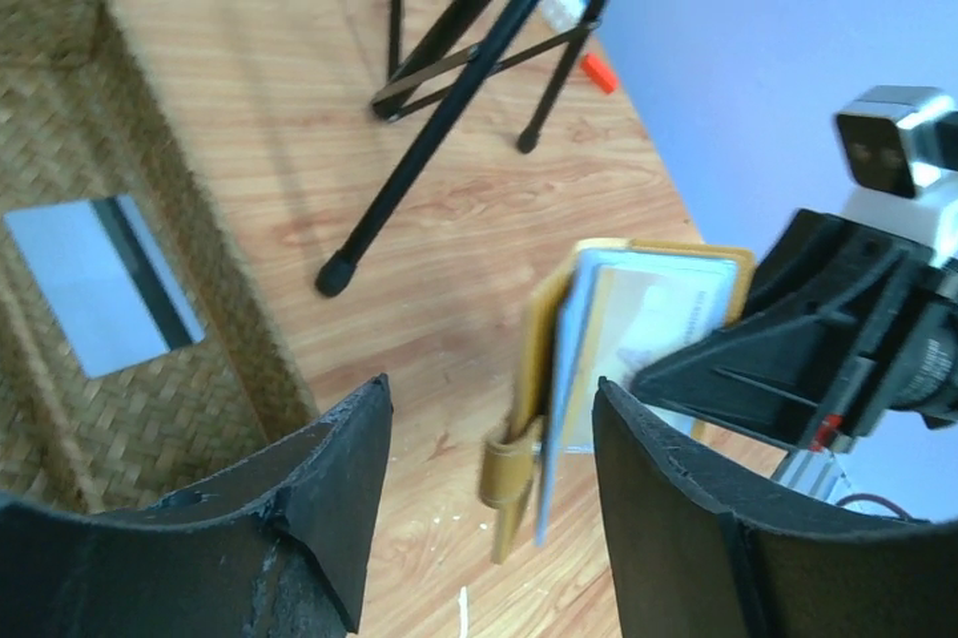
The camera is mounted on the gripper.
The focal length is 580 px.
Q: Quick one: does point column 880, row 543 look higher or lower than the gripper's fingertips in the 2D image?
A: Lower.
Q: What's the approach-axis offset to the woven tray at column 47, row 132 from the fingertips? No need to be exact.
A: Approximately 17 cm.
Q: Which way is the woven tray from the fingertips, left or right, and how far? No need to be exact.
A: 22 cm to the left.
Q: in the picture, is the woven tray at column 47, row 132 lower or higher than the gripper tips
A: Higher.
